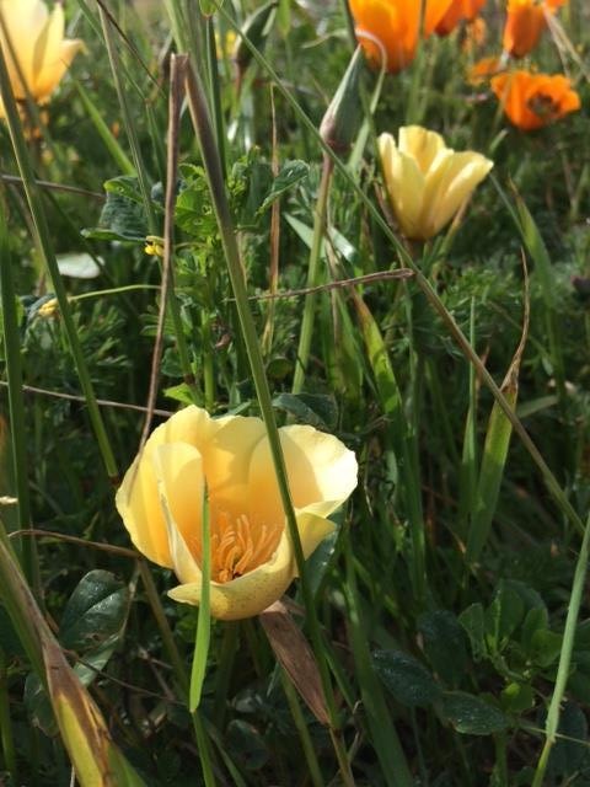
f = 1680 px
> check: width of the green seed pod at pixel (344, 108) < 2 cm?
[1] No [2] Yes
[2]
> Hey, how wide's the green stem at pixel (312, 278)? [cm]
0.3 cm
> What would you say the width of the pale yellow poppy flower at pixel (231, 504) is?
[1] 3.3 cm [2] 4.8 cm [3] 6.9 cm
[2]
> How far do you reckon the green stem at pixel (312, 278) is from the orange poppy flower at pixel (535, 97)?
[1] 103.9 cm [2] 54.0 cm [3] 28.0 cm [4] 200.1 cm
[3]
> Which one is more distant from the lens: the green stem at pixel (312, 278) or the yellow petal at pixel (145, 483)?
[1] the yellow petal [2] the green stem
[2]
> length the orange poppy flower at pixel (535, 97) please
[1] 3.7 cm [2] 2.2 cm [3] 6.0 cm [4] 9.9 cm
[1]
> Need the closer of the pale yellow poppy flower at pixel (231, 504) and the orange poppy flower at pixel (535, 97) to the camera.
[1] the pale yellow poppy flower [2] the orange poppy flower
[1]
